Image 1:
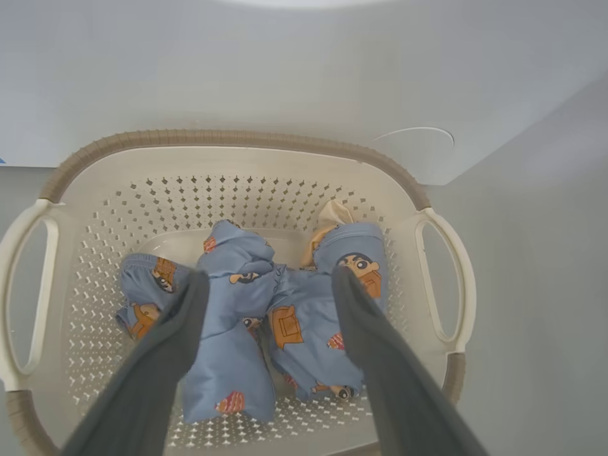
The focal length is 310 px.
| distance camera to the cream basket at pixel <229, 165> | 25.9 centimeters |
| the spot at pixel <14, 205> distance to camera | 29.3 centimeters |
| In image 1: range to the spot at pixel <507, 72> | 23.6 centimeters |
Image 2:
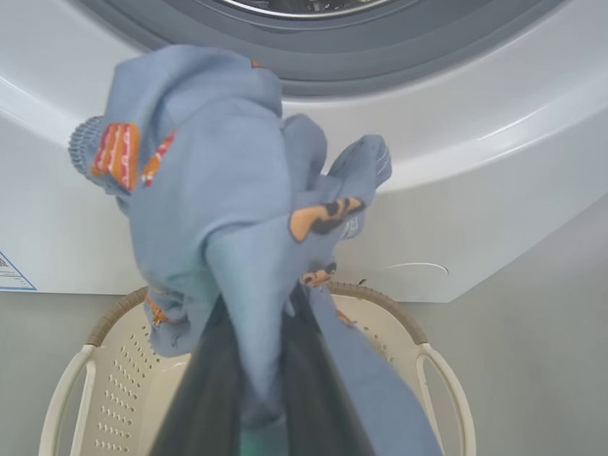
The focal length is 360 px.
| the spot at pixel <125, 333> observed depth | 29.4 centimeters |
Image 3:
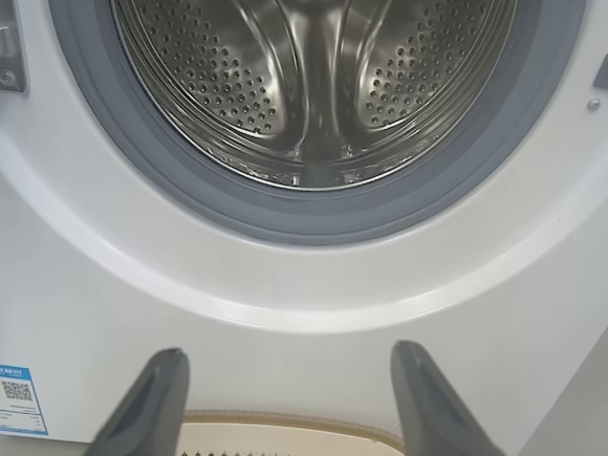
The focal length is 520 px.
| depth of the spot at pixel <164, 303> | 42.2 centimeters |
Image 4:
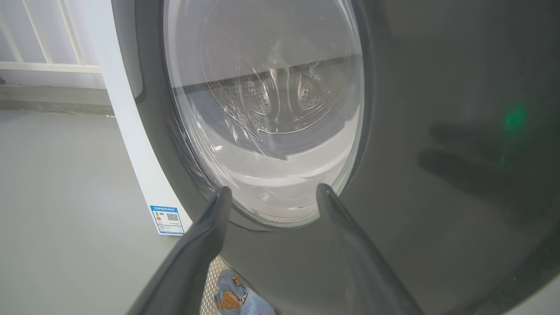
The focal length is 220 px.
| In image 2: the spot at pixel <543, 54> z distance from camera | 20.9 centimeters |
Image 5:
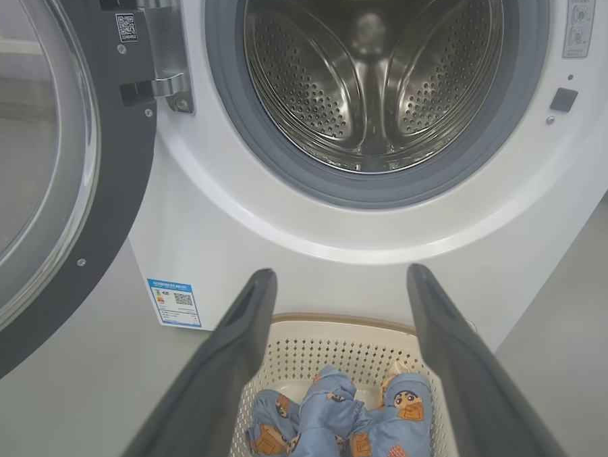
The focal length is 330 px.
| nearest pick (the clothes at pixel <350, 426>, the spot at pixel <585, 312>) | the clothes at pixel <350, 426> |
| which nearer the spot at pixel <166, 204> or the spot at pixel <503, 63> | the spot at pixel <503, 63> |
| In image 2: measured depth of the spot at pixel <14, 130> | 18.7 centimeters |
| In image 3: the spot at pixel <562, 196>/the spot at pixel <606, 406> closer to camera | the spot at pixel <562, 196> |
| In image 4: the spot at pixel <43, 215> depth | 60.7 centimeters |
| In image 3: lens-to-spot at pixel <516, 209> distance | 39.2 centimeters |
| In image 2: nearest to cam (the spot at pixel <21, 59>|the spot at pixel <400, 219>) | the spot at pixel <21, 59> |
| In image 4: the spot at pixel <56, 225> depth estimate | 58.3 centimeters |
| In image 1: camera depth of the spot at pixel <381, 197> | 28.2 centimeters |
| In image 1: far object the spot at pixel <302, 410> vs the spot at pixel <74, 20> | the spot at pixel <302, 410> |
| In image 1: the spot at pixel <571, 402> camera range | 39.7 centimeters |
